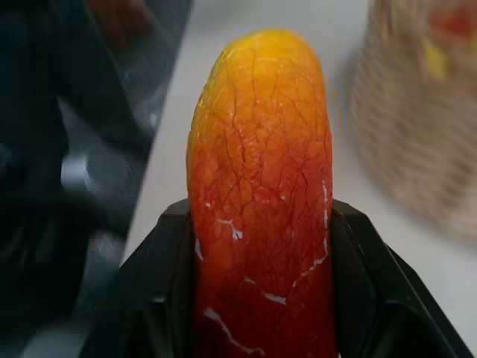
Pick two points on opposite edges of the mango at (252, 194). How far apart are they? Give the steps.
Physical size: about 3.7 cm
Edge pixels: (189, 196), (332, 193)
Apparent size = sqrt((332 - 189)^2 + (196 - 193)^2) = 143 px
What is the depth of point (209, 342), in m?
0.065
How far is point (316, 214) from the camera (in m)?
0.070
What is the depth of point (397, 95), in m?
0.161
